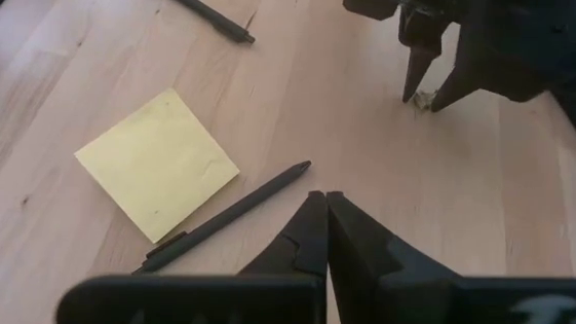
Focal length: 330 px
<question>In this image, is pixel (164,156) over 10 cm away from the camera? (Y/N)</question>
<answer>Y.</answer>
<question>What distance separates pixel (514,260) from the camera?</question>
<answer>Roughly 24.0 cm.</answer>
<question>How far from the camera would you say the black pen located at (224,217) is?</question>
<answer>Roughly 23.6 cm.</answer>
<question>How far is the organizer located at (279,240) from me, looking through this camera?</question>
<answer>Not in frame.</answer>
